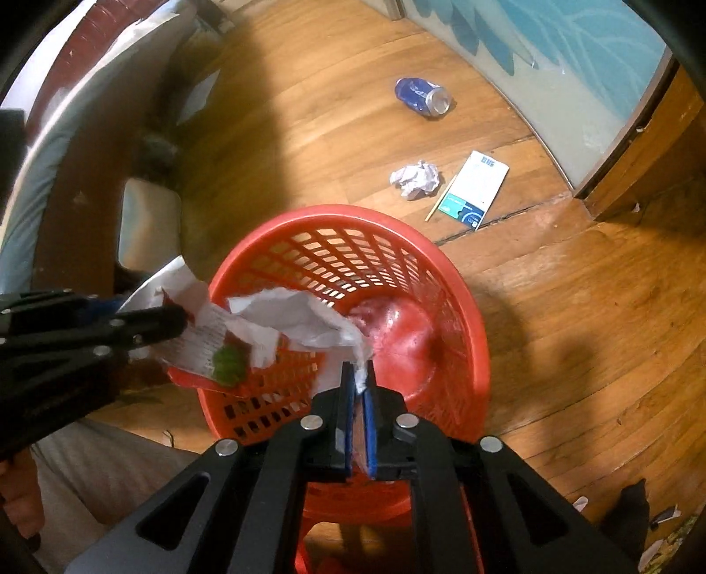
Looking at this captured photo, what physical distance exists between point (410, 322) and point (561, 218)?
0.326 metres

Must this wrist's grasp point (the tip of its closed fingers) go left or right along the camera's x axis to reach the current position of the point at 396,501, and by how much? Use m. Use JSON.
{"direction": "right", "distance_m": 0.033}

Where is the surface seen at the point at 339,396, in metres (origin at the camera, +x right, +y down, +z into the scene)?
(-0.004, 0.034, 0.094)

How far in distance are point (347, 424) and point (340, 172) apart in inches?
19.82

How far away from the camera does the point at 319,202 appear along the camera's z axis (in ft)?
1.642

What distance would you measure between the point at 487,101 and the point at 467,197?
252 mm

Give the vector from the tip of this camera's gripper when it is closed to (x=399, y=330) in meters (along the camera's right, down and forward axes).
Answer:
(0.072, 0.007, 0.285)

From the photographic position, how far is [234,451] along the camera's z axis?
0.063 m

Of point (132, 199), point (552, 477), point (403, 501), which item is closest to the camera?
point (403, 501)

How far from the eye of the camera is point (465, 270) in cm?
40.4

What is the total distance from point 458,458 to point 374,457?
25 mm

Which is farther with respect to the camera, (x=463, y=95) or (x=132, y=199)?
(x=132, y=199)

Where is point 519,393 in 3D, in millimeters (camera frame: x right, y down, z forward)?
(272, 148, 361)

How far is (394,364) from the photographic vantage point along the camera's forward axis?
411 mm

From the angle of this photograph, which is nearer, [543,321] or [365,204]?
[543,321]

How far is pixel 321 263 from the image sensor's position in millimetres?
310

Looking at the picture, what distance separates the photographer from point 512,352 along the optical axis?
0.370 metres

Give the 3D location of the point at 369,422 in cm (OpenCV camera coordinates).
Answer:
(0.6, 3.9, 8.1)

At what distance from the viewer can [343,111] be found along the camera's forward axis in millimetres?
499

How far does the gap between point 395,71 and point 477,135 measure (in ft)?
0.904

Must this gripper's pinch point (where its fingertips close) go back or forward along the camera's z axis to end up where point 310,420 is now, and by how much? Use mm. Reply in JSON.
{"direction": "back", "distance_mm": 50}

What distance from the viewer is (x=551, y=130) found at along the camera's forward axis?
296mm

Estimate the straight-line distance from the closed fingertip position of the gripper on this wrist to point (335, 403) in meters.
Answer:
0.038

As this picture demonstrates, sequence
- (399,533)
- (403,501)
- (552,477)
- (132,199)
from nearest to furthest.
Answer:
(403,501) → (552,477) → (399,533) → (132,199)

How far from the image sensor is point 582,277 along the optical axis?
1.074 feet

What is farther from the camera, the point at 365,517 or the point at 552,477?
the point at 552,477

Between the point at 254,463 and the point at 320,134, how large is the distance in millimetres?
613
